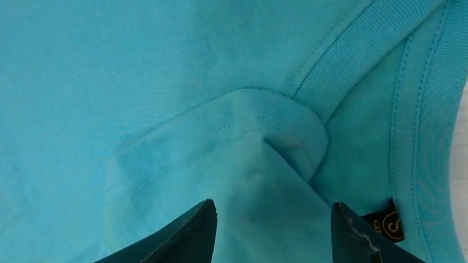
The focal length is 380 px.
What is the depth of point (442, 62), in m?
0.13
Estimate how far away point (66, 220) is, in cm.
22.7
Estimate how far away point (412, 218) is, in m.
0.16
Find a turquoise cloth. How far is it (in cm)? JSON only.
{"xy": [274, 72], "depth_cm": 14.9}
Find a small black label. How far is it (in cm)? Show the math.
Pixel: (384, 221)
Endpoints: (378, 211), (397, 242)
Apparent size = sqrt((397 - 378)^2 + (242 - 211)^2) = 36 px
Actual size: about 1.6 cm
Depth = focal length * actual size / apparent size = 380 * 1.6 / 36 = 16.9 cm
